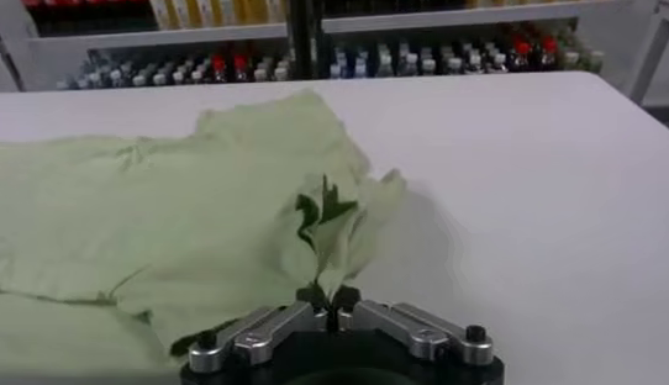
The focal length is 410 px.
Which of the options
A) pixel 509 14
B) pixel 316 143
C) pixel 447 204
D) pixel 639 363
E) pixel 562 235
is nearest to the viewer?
pixel 639 363

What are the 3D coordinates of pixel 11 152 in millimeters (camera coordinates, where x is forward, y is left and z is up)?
(481, 394, 49)

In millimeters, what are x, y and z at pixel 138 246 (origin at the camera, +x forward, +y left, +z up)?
(336, 165, -45)

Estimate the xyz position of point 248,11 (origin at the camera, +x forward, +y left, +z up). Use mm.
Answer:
(1293, 271, 568)

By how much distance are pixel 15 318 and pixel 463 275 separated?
12.82 inches

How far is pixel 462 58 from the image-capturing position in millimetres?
1377

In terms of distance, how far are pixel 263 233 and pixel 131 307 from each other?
111 millimetres

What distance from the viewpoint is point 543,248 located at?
0.323 m

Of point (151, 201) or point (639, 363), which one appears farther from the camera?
point (151, 201)

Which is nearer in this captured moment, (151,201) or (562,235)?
(562,235)

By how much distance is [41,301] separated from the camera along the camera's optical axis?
0.290 meters

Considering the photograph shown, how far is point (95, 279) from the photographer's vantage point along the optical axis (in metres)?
0.304

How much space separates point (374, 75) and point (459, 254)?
43.98 inches

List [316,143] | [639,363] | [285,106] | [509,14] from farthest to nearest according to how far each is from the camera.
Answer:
[509,14]
[285,106]
[316,143]
[639,363]

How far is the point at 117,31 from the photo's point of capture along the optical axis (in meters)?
1.311

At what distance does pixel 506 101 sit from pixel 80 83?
1.475 metres

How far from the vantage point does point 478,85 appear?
1.926 feet

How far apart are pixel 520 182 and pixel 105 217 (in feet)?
1.285

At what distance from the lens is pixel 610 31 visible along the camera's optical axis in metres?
1.381

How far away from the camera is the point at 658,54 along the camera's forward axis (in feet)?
3.597

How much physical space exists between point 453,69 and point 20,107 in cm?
114.9

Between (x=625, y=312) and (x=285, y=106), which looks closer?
(x=625, y=312)

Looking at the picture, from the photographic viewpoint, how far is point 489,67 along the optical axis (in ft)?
4.356
